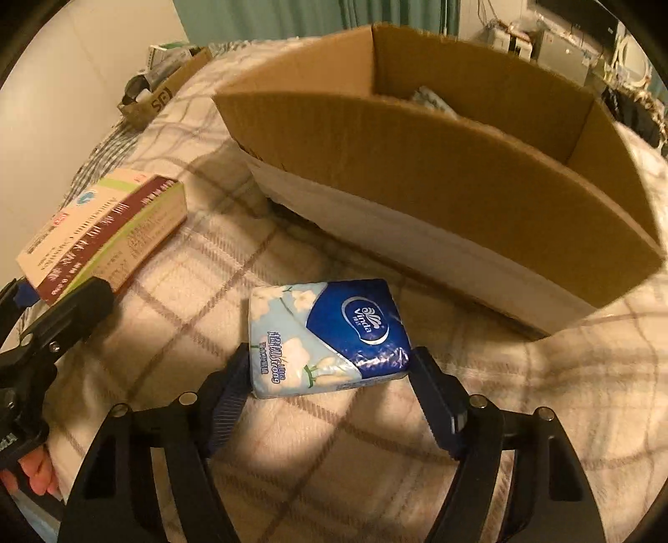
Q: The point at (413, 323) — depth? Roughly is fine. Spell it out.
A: Six inches.
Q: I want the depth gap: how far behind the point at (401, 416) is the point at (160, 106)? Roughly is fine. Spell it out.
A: Nine inches.
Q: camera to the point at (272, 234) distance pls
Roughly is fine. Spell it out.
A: Six inches.
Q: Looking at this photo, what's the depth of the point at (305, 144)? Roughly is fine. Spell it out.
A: Four inches.
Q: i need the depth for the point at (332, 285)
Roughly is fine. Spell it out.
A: Five inches.
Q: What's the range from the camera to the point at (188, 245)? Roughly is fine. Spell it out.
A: Five inches.
